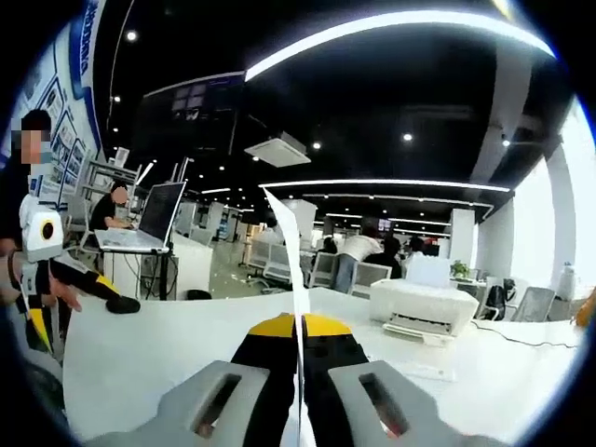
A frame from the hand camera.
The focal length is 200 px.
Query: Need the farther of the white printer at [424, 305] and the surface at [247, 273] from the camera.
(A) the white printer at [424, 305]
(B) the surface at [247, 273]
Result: (B)
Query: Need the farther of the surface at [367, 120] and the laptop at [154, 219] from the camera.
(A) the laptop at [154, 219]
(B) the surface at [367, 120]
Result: (B)
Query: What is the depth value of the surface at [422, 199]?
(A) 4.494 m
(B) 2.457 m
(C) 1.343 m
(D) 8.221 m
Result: (A)
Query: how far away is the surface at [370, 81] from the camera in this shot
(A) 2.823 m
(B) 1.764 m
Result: (B)
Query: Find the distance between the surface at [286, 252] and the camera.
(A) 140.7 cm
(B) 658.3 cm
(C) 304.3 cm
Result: (C)
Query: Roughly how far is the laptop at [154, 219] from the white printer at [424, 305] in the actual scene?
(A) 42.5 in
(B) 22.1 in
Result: (A)
